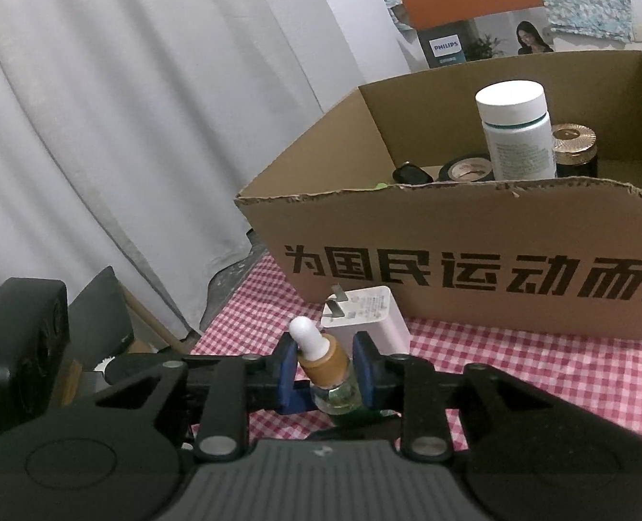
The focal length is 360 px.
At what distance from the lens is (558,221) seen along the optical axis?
13.9 centimetres

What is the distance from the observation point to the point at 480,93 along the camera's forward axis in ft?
0.758

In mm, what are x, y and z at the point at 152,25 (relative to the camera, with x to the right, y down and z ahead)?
(-601, -838, 963)

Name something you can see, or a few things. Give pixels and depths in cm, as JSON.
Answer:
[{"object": "white-capped bottle", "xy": [516, 132], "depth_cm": 21.1}, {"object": "gold lid", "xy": [574, 150], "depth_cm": 23.6}, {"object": "white rubber bulb", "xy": [305, 332], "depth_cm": 12.0}]

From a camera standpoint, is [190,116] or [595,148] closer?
[595,148]

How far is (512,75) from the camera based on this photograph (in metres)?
0.277

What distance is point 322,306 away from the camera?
1.053 ft

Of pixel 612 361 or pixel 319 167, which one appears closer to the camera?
pixel 612 361

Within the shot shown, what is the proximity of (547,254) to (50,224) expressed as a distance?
119.2 centimetres

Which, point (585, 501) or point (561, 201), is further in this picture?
point (561, 201)

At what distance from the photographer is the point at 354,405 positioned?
0.133m

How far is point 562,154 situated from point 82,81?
4.177 feet

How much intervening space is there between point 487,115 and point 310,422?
0.249 m

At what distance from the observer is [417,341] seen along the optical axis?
9.62 inches

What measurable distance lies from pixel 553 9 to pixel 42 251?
7.150 ft

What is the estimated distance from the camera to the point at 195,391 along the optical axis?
0.083 meters

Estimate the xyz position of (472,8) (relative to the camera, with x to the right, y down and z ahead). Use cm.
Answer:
(50.5, -85.4, 90.4)

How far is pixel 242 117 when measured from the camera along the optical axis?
1.262m
